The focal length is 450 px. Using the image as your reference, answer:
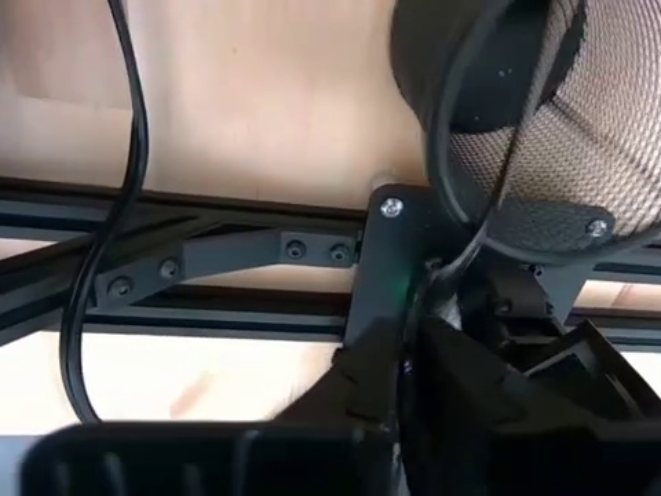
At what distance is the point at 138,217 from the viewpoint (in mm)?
198

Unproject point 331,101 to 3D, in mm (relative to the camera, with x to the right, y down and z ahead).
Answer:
(1, -65, 199)

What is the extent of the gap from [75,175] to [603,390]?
0.221m

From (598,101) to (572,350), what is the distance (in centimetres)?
11.1

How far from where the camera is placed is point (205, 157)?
0.210 metres

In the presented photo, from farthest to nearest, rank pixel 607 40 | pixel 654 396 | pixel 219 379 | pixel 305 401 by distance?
pixel 219 379 → pixel 607 40 → pixel 654 396 → pixel 305 401

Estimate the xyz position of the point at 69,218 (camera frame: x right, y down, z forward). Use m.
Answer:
(-0.109, -0.012, 0.198)

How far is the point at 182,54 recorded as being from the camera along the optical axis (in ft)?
0.607

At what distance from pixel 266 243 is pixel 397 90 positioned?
89 mm

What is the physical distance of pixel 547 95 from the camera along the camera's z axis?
0.649 ft

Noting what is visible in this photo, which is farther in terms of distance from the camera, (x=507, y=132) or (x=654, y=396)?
(x=507, y=132)

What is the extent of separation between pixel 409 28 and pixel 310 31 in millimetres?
40

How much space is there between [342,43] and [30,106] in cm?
12.9

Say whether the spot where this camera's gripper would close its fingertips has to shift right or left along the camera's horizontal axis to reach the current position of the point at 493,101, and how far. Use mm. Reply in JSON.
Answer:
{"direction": "right", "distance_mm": 52}

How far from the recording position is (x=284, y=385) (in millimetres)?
283

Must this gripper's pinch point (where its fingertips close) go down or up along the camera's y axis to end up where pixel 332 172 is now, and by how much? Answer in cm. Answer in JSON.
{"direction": "up", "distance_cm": 5.6}

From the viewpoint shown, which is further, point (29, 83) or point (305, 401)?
point (29, 83)

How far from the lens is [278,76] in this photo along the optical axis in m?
0.192

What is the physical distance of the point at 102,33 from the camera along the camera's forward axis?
17.9 cm

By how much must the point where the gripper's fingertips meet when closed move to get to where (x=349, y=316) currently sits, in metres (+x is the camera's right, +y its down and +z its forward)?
(-0.010, 0.016, 0.123)

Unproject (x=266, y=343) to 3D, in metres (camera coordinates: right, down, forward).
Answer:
(-0.036, 0.055, 0.259)

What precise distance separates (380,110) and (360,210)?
5.0 centimetres

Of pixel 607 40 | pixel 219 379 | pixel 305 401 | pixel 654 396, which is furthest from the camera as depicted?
pixel 219 379

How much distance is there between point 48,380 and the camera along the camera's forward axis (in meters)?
0.277

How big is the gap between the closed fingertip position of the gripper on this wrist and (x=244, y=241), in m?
0.108

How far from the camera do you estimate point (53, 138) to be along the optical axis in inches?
7.83

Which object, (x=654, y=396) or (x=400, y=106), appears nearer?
(x=654, y=396)
